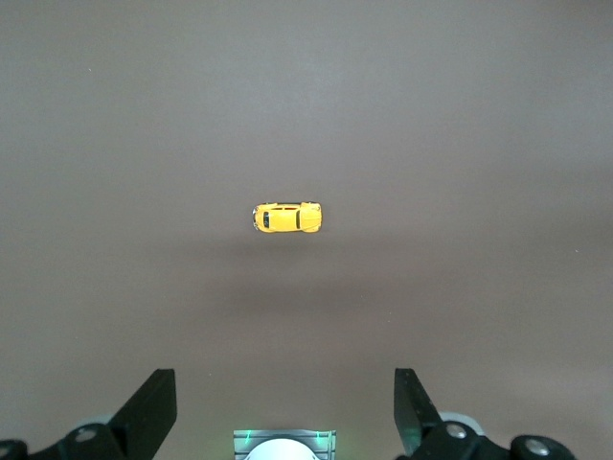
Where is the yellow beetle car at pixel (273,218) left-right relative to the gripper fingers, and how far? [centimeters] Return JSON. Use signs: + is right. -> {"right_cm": -4.6}
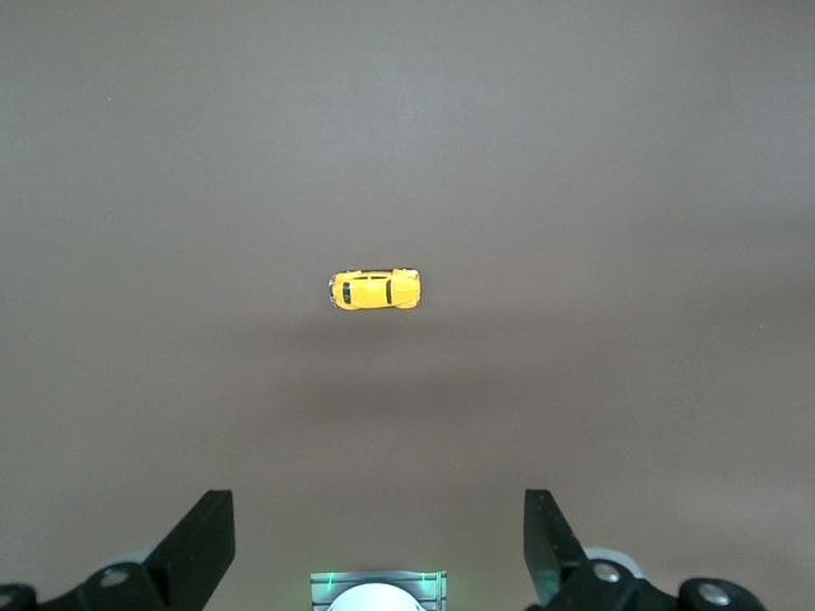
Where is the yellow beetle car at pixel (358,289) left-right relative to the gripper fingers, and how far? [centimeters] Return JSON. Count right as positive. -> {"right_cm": -5.3}
